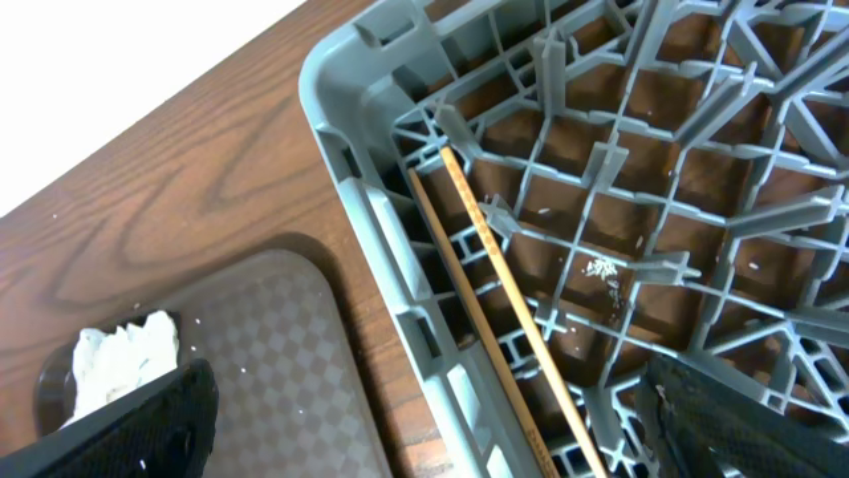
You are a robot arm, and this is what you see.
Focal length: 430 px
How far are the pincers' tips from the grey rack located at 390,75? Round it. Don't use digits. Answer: eight inches
